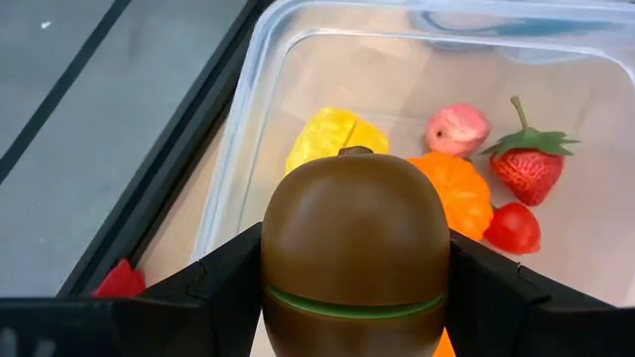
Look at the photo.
**Is the tupperware at (556, 109) higher or lower than the gripper's aim point in the wrist camera, and by what distance? Write numbers in words.**
Three centimetres up.

**Does the strawberry at (527, 166) lie on the left-hand or right-hand side of the gripper?**
Right.

**Horizontal alignment with the tupperware at (556, 109) requires moving which way, left or right?**
Right.

**If the gripper moves 7.6 centimetres in the direction it points, is it still short of the strawberry at (527, 166), or not?**
No.

**What up/down adjustment of the end effector, in its own frame, centers it on the strawberry at (527, 166)? Write numbers in words.**
One centimetre up.

**what depth is the tupperware at (556, 109) at
Write numbers in words.**
Eighteen centimetres.

